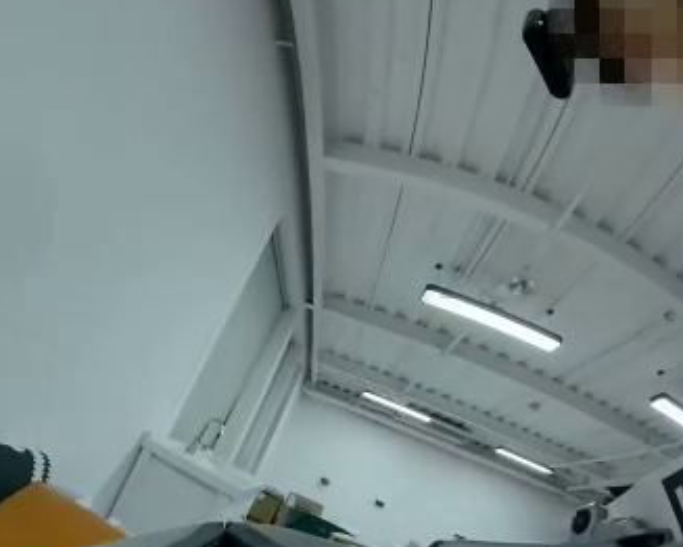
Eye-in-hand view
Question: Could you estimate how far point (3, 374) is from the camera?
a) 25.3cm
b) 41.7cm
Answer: b)

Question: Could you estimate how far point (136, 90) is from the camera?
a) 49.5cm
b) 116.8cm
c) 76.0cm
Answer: c)

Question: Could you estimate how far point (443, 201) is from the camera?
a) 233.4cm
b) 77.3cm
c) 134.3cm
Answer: a)

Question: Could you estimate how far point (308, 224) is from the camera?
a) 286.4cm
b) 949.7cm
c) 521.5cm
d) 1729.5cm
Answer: a)

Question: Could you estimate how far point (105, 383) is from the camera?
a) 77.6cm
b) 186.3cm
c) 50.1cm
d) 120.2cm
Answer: a)

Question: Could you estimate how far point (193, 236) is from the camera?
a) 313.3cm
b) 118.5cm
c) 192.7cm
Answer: b)

